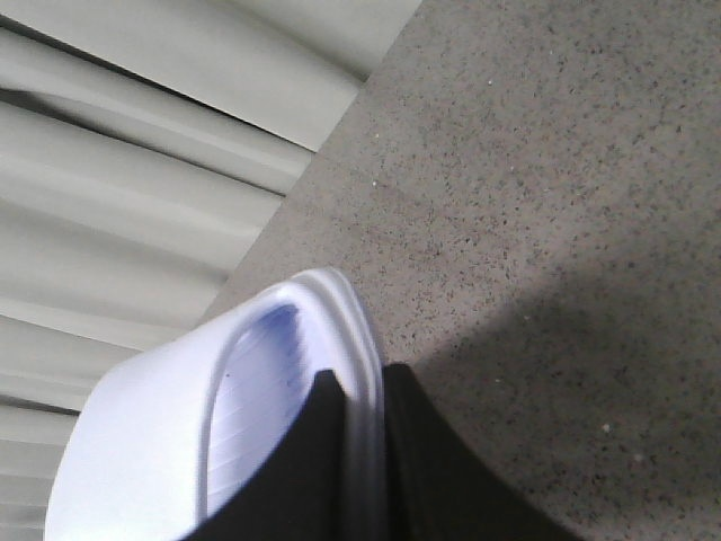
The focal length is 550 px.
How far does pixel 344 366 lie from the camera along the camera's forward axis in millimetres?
107

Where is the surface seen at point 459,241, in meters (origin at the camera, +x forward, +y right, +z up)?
(0.357, 0.061, 0.011)

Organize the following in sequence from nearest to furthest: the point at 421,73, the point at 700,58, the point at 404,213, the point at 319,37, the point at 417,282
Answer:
the point at 700,58 < the point at 417,282 < the point at 404,213 < the point at 421,73 < the point at 319,37

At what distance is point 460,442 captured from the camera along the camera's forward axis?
8.4 centimetres

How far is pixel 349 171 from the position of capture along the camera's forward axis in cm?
53.0

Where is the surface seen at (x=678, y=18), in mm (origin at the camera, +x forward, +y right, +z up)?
(268, 152, 116)

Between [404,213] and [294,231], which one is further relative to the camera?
[294,231]

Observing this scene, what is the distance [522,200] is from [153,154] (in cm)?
44.2

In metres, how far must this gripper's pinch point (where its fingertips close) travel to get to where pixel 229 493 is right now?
0.08

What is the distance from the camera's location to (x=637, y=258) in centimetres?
24.6

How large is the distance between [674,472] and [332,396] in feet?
0.56

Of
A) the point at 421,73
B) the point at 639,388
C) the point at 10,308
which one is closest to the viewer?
the point at 639,388

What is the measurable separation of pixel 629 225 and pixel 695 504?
118 millimetres

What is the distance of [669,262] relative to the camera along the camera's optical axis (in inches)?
9.15

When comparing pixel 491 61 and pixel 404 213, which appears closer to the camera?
pixel 491 61

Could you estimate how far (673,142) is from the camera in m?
0.25

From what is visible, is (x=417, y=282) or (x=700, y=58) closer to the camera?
(x=700, y=58)

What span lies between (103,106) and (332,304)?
51.8 centimetres

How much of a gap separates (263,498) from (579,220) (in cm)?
24.8

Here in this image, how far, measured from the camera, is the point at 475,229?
13.62 inches

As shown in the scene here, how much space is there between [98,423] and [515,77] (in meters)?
0.31

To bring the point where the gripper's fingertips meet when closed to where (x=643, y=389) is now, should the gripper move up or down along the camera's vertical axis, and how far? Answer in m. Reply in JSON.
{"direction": "down", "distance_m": 0.021}

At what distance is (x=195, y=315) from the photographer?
2.610ft

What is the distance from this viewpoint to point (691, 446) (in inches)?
8.01

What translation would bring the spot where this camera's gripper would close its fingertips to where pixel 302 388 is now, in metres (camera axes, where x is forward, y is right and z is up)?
(0.054, -0.020, -0.008)

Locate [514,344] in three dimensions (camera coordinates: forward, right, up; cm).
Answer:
(29.1, 7.9, -4.5)

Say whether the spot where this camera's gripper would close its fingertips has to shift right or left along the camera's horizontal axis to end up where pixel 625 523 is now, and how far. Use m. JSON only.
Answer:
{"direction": "right", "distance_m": 0.100}
